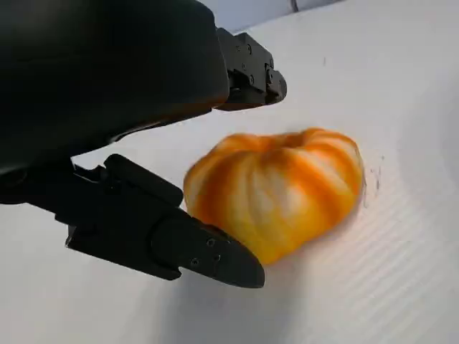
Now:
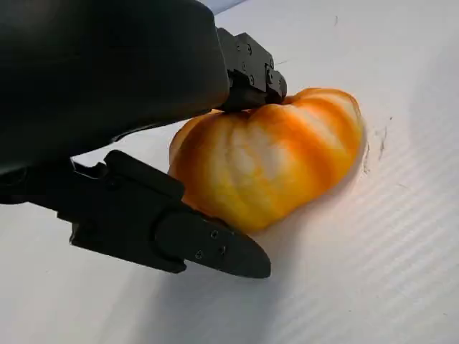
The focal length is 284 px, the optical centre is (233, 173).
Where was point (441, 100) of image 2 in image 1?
[425, 144]
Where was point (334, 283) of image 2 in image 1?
[345, 310]
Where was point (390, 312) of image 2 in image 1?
[398, 337]
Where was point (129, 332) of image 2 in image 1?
out of view
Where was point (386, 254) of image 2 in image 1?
[390, 284]
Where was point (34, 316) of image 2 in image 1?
out of view
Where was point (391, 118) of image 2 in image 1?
[383, 157]
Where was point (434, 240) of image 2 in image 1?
[430, 271]
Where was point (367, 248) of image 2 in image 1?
[372, 278]
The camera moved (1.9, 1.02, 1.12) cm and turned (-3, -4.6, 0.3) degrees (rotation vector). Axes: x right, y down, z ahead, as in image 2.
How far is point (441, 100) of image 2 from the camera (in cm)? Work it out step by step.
Match in image 1: (425, 144)
Lens distortion: small
Corrected for the turn = (425, 144) rotated by (3, 4.6, -0.3) degrees = (462, 125)
Parallax in y = 125 − 100 = 25 px
Pixels from centre = 125 − 173 = -48 px
Depth = (focal length × move down − pixels from centre × move ahead) / parallax = (284 × 1.02 − (-48) × 1.12) / 25 = (289.68 − (-53.76)) / 25 = 343.44 / 25 = 13.7 cm
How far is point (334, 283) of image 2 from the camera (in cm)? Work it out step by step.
Match in image 1: (345, 310)
Lens distortion: small
Corrected for the turn = (345, 310) rotated by (3, 4.6, -0.3) degrees = (370, 296)
Parallax in x = 370 − 334 = 36 px
Pixels from centre = 370 − 233 = 137 px
Depth = (focal length × move right − pixels from centre × move ahead) / parallax = (284 × 1.9 − 137 × 1.12) / 36 = (539.6 − 153.44) / 36 = 386.16 / 36 = 10.7 cm
